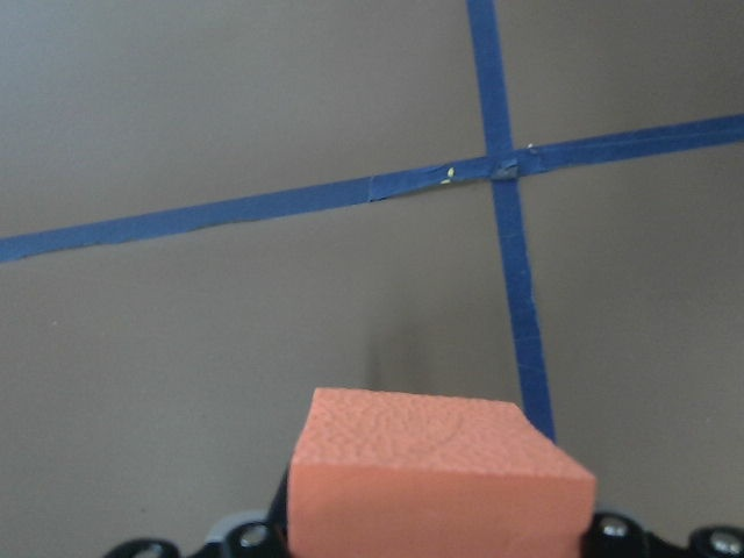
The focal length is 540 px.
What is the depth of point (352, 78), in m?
0.204
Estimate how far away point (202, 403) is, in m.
0.209
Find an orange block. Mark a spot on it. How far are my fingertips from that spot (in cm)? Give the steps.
Where the fingertips would meet: at (414, 475), depth ≈ 16.0 cm
Orange block: at (401, 476), depth ≈ 10.3 cm
Forward = object depth − fingertip depth = 10.3 − 16.0 = -5.7 cm
Right of the fingertips ≈ -0.7 cm
Down from the fingertips ≈ -2.1 cm
Distance = √(forward² + right² + down²) = √((-5.7)² + (-0.7)² + (-2.1)²) = 6.1 cm
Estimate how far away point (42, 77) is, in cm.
21.7
